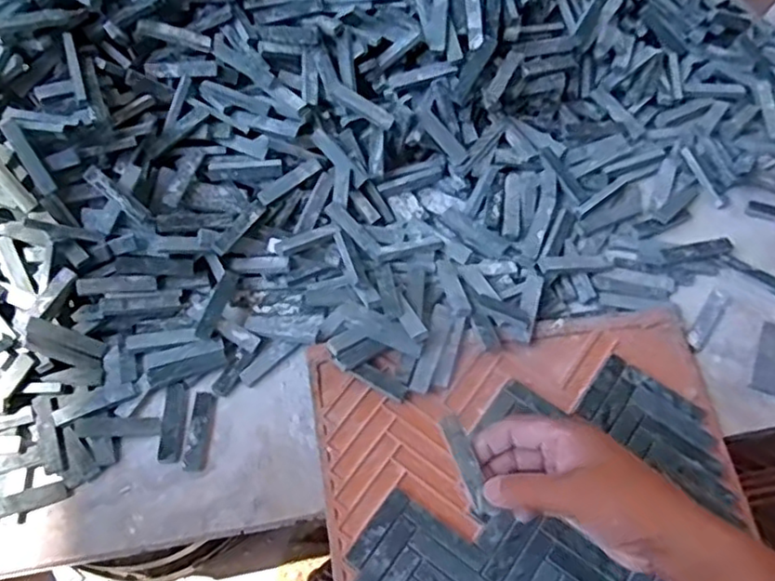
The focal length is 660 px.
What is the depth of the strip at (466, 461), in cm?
40.5
